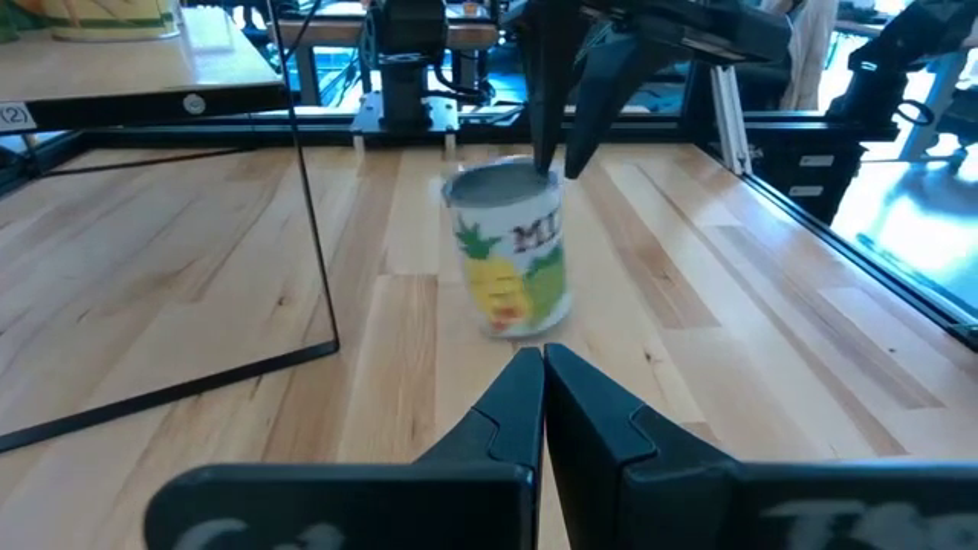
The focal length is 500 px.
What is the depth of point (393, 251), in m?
0.38
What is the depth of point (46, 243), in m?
0.38
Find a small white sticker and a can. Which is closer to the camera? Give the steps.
Small white sticker: at (803, 190), depth ≈ 65.1 cm
Can: at (505, 197), depth ≈ 24.2 cm
Depths: 24.2 < 65.1
Answer: can
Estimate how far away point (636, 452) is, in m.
0.06
